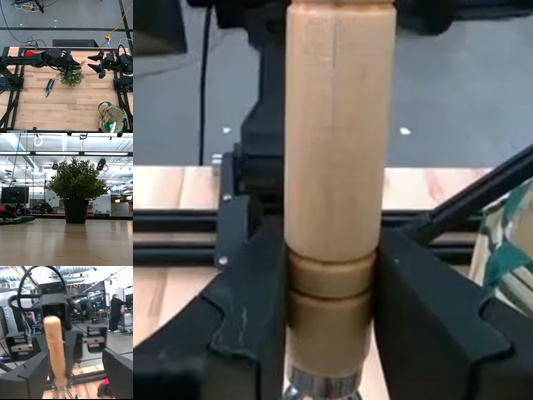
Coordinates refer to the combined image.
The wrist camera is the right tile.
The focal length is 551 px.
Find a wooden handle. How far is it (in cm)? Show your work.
Position in the image: (337, 107)
Edges: (285, 112), (387, 116)
Size in pixels = √((387 − 285)² + (116 − 112)²) = 102 px
Actual size ≈ 1.6 cm
Distance from the camera = focal length × actual size ÷ size in pixels = 551 × 1.6 ÷ 102 = 8.6 cm
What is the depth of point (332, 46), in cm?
8.1
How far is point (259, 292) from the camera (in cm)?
7.7
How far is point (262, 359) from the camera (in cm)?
6.6
